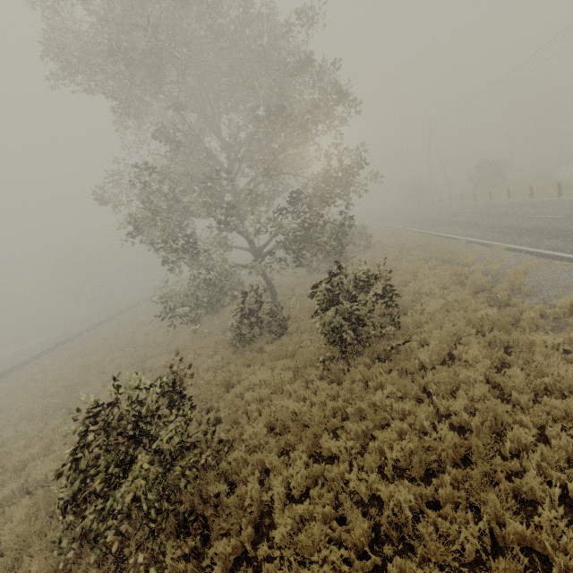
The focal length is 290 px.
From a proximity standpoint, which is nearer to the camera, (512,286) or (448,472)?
(448,472)

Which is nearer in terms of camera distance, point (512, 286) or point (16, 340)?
point (512, 286)

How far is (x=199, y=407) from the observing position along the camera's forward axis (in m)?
9.45

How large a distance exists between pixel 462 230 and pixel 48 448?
2474 centimetres

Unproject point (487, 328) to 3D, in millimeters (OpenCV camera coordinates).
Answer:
(5974, 1237, 8516)

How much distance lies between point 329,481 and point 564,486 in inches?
143

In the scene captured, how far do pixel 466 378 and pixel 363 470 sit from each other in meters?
3.18

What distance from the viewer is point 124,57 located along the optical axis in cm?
1114

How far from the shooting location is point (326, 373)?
853cm

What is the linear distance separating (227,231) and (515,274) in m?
12.9

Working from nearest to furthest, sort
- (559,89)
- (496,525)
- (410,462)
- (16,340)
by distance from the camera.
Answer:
(496,525), (410,462), (559,89), (16,340)

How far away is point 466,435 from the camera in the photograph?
518 centimetres

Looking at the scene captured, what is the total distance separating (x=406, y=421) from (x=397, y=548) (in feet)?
7.51

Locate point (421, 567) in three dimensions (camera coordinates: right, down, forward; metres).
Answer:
(1.88, 3.93, 4.01)

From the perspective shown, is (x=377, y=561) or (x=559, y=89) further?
(x=559, y=89)

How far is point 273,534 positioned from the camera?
480 cm

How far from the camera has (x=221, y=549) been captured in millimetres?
4750

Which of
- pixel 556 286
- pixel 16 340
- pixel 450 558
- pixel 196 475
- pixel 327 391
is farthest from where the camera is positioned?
pixel 16 340

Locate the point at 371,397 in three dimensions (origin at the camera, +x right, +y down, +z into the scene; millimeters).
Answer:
(2064, 2719, 6988)

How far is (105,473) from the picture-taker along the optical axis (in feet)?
15.0

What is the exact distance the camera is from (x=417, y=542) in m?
3.94
